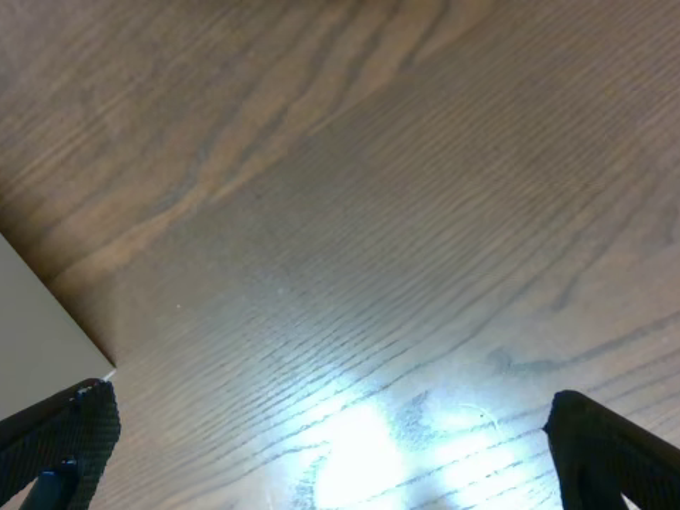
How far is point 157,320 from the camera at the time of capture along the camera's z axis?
305 mm

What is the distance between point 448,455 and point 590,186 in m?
0.199

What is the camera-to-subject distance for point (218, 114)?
11.15 inches

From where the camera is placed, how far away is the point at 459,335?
0.302 meters

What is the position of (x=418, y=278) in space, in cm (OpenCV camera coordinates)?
(5.0, 1.5, 29.7)

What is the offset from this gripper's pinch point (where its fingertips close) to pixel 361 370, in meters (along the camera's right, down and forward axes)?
(0.017, 0.042, 0.212)

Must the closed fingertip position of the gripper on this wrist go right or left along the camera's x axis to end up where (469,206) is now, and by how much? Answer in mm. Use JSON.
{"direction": "right", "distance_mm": 83}

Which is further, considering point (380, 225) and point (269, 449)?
point (269, 449)

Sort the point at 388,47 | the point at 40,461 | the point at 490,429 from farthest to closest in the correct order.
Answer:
the point at 490,429, the point at 388,47, the point at 40,461

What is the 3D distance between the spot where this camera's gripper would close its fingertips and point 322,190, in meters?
0.208

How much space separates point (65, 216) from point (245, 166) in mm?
124

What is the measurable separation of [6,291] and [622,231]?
381 mm

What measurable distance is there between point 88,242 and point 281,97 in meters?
0.158

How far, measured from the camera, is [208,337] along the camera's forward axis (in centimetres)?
30.6

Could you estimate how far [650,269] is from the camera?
0.293 m

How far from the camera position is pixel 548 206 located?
0.288m

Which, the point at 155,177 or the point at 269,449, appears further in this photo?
the point at 269,449

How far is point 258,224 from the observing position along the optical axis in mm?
293

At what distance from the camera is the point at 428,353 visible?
304mm

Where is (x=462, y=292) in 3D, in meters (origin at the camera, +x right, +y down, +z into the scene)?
(0.078, 0.024, 0.297)

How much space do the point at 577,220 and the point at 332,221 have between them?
153 millimetres

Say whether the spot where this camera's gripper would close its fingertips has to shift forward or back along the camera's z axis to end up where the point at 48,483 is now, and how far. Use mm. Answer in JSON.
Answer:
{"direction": "back", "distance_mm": 17}

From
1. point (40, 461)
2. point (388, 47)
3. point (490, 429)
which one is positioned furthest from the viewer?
point (490, 429)

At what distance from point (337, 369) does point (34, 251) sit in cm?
21.7

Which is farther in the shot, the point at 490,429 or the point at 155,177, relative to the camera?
the point at 490,429

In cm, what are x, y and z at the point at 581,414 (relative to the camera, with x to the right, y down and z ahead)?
(4.5, 3.0, 8.6)

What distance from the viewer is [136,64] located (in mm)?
280
